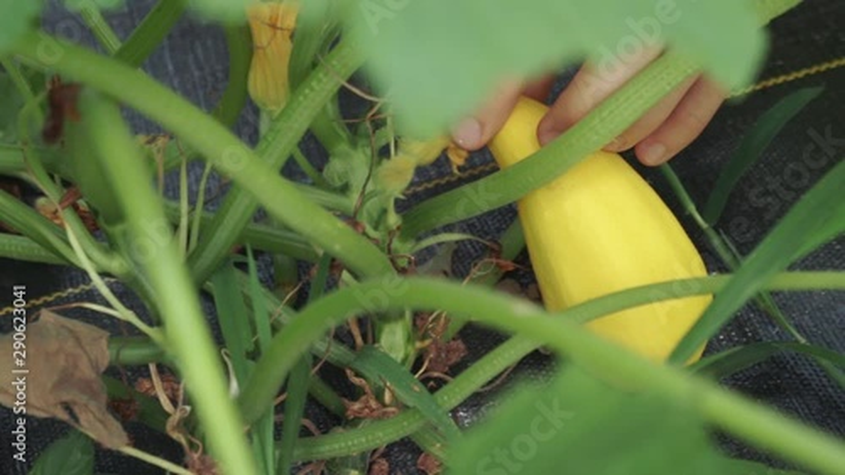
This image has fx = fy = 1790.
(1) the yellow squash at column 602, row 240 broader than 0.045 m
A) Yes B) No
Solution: A)
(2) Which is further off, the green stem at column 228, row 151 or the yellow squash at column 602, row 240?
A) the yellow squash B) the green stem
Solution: A)
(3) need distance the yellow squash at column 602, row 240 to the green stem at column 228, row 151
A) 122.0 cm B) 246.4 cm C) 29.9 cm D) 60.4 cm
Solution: C)
